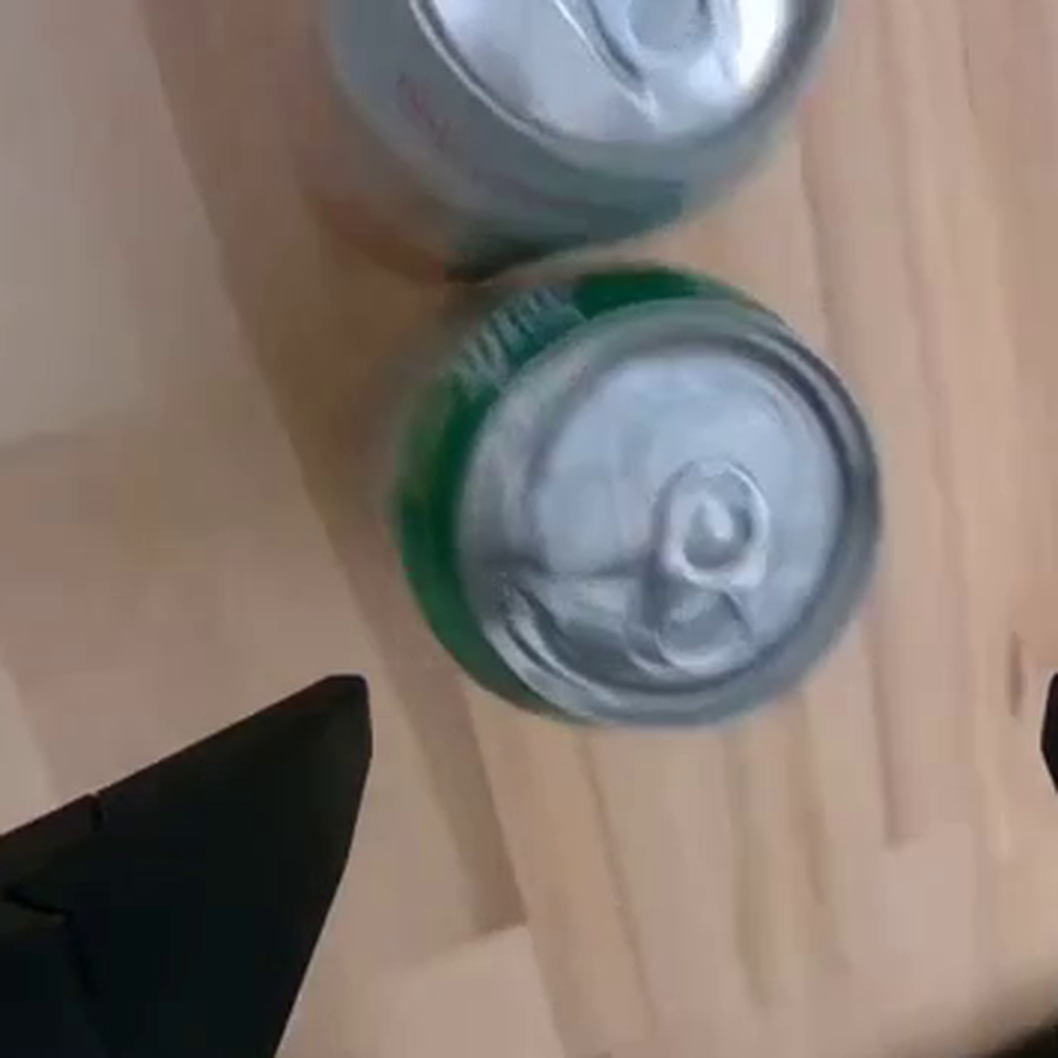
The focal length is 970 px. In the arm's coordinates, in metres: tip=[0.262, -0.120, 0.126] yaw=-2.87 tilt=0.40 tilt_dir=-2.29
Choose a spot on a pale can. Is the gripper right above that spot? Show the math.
Pale can: at (549, 93)
Spot straight below the gripper: (697, 691)
Error right in the image ≈ -0.017 m
Error up in the image ≈ 0.066 m
Image right, in the arm's axes = (cos(yaw), sin(yaw)) = (cos(-2.87), sin(-2.87)) = (-0.963, -0.268)
Image up, in the arm's axes = (-sin(yaw), cos(yaw)) = (0.268, -0.963)
Move = error right × image right + error up × image up = -0.017 × (-0.963, -0.268) + 0.066 × (0.268, -0.963) = (0.034, -0.059) m
Target = tip + move = (0.262, -0.120) + (0.034, -0.059) = (0.296, -0.179) m
Distance to move = √(0.034² + (-0.059)²) = 0.068 m
Lined up (within 0.02 m)? 0.068 ≥ 0.02, so no
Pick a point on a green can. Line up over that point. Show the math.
Green can: at (642, 537)
Spot straight below the gripper: (697, 691)
Error right in the image ≈ -0.006 m
Error up in the image ≈ 0.018 m
Image right, in the arm's axes = (cos(yaw), sin(yaw)) = (cos(-2.87), sin(-2.87)) = (-0.963, -0.268)
Image up, in the arm's axes = (-sin(yaw), cos(yaw)) = (0.268, -0.963)
Move = error right × image right + error up × image up = -0.006 × (-0.963, -0.268) + 0.018 × (0.268, -0.963) = (0.011, -0.016) m
Target = tip + move = (0.262, -0.120) + (0.011, -0.016) = (0.273, -0.136) m
Distance to move = √(0.011² + (-0.016)²) = 0.019 m
Lined up before moving (within 0.02 m)? 0.019 < 0.02, so yes
